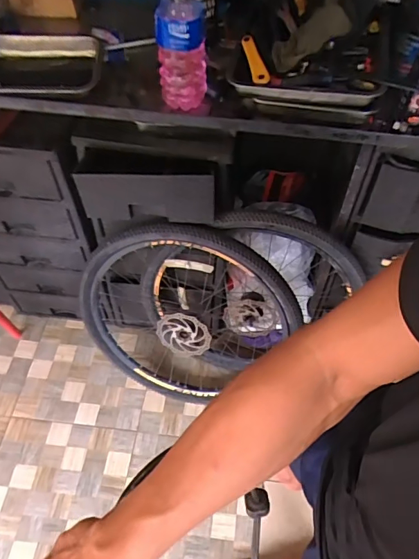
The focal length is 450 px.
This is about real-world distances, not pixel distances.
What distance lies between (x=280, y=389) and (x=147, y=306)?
3.339ft

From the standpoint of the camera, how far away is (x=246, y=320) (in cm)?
126.6

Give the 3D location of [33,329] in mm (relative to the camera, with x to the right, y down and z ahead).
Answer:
(-622, 178, 1632)

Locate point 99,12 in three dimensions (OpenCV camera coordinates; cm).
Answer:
(-26.9, -65.4, 115.3)

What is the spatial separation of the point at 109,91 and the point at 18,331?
0.954m

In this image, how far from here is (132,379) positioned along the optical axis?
4.751 ft

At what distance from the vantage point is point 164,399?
145.8 centimetres

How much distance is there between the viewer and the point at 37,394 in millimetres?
1486

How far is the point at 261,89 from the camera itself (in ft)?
2.710

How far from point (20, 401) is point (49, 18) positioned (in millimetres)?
1093

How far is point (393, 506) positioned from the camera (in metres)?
0.341

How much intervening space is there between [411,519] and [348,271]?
33.85 inches

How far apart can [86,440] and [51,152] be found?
856 millimetres

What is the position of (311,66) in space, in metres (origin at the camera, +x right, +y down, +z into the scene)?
(0.190, -0.390, 0.840)

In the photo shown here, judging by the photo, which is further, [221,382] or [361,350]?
[221,382]

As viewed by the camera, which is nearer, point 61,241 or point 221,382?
point 61,241

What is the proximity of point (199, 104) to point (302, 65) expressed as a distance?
0.694 ft

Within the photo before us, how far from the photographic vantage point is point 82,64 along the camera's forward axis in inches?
40.77

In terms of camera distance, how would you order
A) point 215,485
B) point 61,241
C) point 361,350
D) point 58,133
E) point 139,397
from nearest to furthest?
point 361,350
point 215,485
point 58,133
point 61,241
point 139,397

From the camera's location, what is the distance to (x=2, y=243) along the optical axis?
132.2 centimetres

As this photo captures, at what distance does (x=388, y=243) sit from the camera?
1059 millimetres

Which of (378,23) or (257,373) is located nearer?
(257,373)

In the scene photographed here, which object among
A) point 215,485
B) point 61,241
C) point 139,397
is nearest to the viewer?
point 215,485
